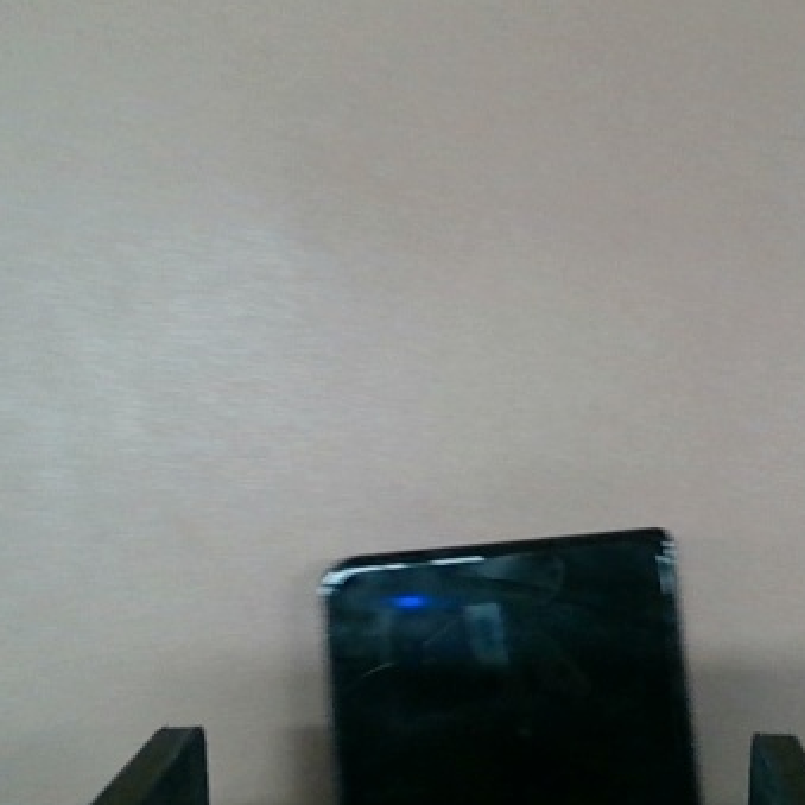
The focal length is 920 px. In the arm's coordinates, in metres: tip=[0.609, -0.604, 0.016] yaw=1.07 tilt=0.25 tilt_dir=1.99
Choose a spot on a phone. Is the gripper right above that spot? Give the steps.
Phone: pixel (518, 787)
Going straight down, the gripper lands at: (478, 741)
Gap right in the picture ~ 0.008 m
Gap up in the picture ~ -0.008 m
Picture right, in the arm's axes = (cos(yaw), sin(yaw)) = (cos(1.07), sin(1.07)) = (0.480, 0.877)
Picture up, in the arm's axes = (-sin(yaw), cos(yaw)) = (-0.877, 0.480)
Move = gap right * picture right + gap up * picture up = 0.008 * (0.480, 0.877) + (-0.008) * (-0.877, 0.480) = (0.011, 0.003) m
New position = tip + move = (0.609, -0.604) + (0.011, 0.003) = (0.620, -0.601) m
Distance to move = sqrt(0.011**2 + 0.003**2) = 0.011 m
Lined up (within 0.02 m)? 0.011 < 0.02, so yes
